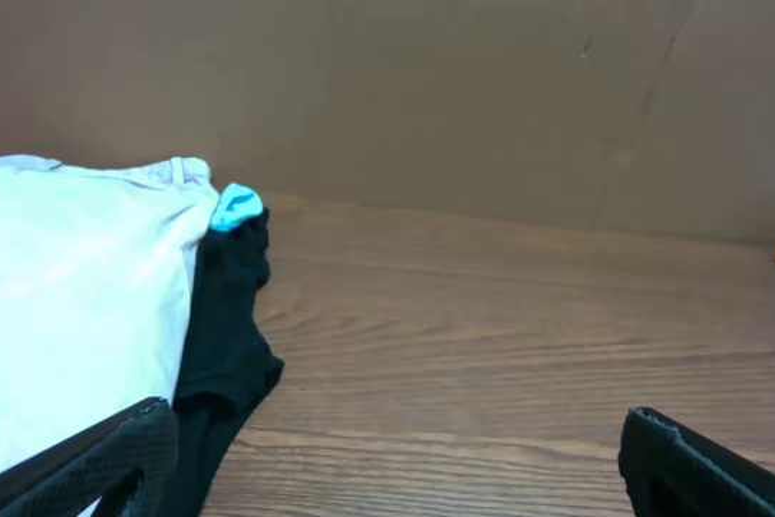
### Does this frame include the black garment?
yep

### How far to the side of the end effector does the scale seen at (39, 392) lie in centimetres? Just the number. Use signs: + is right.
not in view

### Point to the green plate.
not in the image

